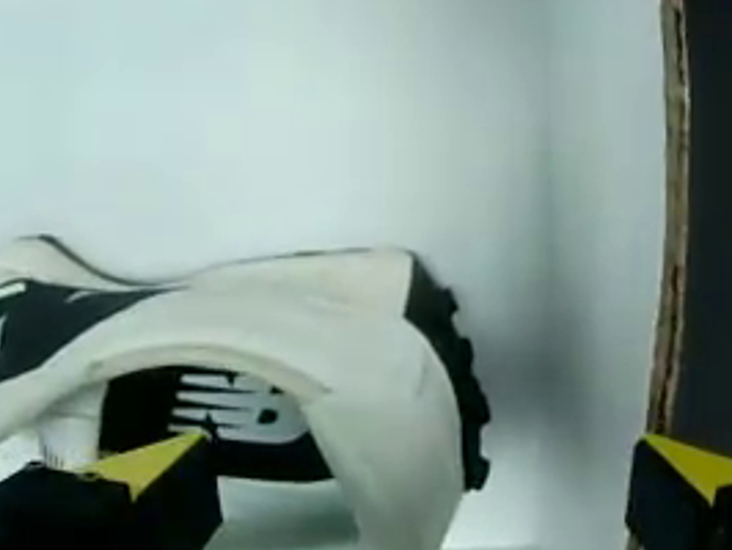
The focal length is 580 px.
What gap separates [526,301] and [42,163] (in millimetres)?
204

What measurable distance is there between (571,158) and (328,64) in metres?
0.092

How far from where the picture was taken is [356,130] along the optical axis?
0.664ft

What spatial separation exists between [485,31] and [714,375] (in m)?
0.167

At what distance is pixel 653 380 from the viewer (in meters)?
0.110

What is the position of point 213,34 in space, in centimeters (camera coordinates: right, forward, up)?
(-6.0, 20.2, 9.0)

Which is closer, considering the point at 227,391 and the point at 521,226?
the point at 227,391

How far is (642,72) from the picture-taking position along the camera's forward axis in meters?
0.109

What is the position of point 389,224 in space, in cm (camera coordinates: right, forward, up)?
(0.8, 20.6, 1.8)

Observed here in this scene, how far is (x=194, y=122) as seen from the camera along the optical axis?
0.683 ft

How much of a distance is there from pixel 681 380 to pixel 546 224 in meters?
0.089

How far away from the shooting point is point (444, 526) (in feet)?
0.409

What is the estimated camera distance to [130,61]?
20.7 cm

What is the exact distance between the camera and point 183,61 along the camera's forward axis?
205mm

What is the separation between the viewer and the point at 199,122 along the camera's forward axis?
208 millimetres

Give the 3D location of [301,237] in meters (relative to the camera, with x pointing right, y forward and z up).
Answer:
(-0.024, 0.210, 0.013)

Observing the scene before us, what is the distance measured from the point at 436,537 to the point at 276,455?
7.1 cm

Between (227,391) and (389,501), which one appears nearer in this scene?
(389,501)

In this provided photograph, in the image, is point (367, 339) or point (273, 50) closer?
point (367, 339)

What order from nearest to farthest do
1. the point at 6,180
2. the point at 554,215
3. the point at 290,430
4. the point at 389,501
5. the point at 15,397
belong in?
the point at 389,501 < the point at 15,397 < the point at 290,430 < the point at 554,215 < the point at 6,180

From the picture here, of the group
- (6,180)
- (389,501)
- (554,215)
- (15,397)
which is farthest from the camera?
(6,180)

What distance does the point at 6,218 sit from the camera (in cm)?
22.3

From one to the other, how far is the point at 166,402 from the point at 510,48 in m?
0.168
